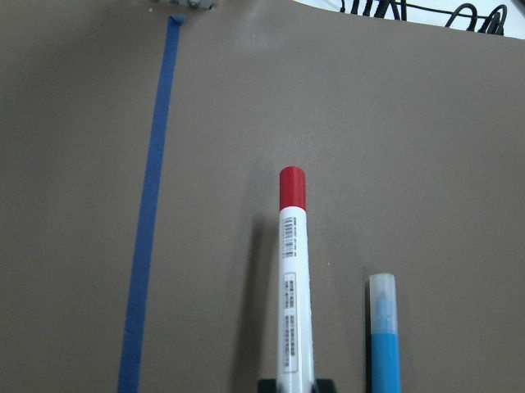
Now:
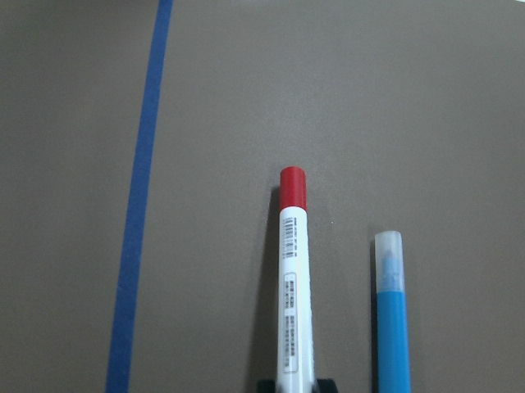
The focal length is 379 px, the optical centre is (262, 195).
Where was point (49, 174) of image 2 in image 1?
[61, 221]
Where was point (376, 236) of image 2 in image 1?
[371, 277]
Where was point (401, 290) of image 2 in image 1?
[394, 332]
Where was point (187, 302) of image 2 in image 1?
[190, 345]
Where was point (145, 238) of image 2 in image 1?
[151, 282]
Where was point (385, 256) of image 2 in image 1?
[379, 298]
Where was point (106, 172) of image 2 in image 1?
[114, 217]
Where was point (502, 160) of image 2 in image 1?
[493, 198]
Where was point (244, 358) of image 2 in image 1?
out of view
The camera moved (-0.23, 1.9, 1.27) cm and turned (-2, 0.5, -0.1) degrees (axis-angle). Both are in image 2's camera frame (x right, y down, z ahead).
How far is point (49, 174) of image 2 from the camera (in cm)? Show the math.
Match in image 1: (61, 221)
Lens distortion: small
Without the rotation = (61, 221) rotated by (2, -0.5, 0.1) degrees = (57, 207)
Disparity in y = 207 − 174 = 33 px
Pixels from centre = 207 − 195 = 12 px
Depth = (focal length × move down − pixels from centre × move ahead) ÷ disparity = (379 × 1.9 − 12 × 1.27) ÷ 33 = (720.1 − 15.24) ÷ 33 = 704.86 ÷ 33 = 21.4 cm
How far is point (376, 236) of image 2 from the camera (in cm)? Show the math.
Match in image 1: (371, 277)
Lens distortion: small
Without the rotation = (371, 277) rotated by (2, -0.5, 0.1) degrees = (367, 263)
Disparity in y = 263 − 236 = 27 px
Pixels from centre = 263 − 195 = 68 px
Depth = (focal length × move down − pixels from centre × move ahead) ÷ disparity = (379 × 1.9 − 68 × 1.27) ÷ 27 = (720.1 − 86.36) ÷ 27 = 633.74 ÷ 27 = 23.5 cm
